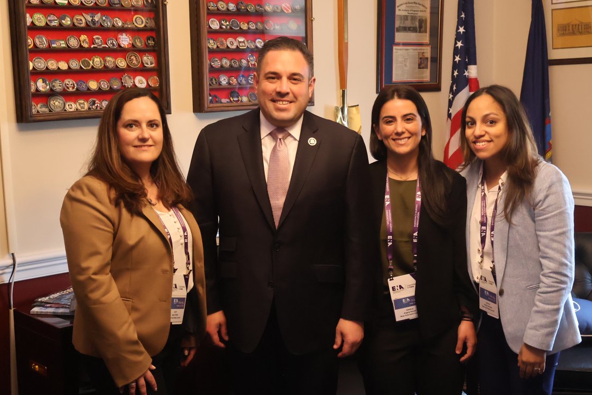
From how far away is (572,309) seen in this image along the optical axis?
81.9 inches

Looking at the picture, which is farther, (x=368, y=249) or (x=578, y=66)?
(x=578, y=66)

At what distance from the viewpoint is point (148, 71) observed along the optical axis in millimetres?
2861

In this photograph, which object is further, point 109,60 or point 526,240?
point 109,60

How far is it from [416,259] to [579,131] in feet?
7.40

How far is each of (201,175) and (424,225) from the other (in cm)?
74

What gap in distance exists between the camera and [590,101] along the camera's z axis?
3773 mm

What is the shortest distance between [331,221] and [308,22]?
5.53 ft

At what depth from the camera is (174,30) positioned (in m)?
2.95

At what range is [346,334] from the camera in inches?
80.5

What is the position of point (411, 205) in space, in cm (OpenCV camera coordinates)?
(38, 3, 214)

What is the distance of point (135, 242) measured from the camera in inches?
70.8

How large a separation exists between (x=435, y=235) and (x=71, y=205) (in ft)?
3.72

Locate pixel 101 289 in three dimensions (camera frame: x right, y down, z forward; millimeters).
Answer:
(-526, 249, 1733)

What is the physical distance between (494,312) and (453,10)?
262 cm

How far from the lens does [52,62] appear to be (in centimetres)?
256

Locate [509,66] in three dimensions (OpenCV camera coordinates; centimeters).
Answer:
(141, -87, 425)

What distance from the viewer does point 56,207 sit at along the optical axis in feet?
8.72

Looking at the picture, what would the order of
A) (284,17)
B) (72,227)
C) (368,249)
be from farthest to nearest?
(284,17) > (368,249) > (72,227)

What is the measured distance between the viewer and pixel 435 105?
4.15m

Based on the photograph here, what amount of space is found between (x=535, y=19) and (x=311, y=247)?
264cm

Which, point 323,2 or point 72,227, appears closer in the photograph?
point 72,227

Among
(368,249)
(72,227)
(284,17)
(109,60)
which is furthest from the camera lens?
(284,17)
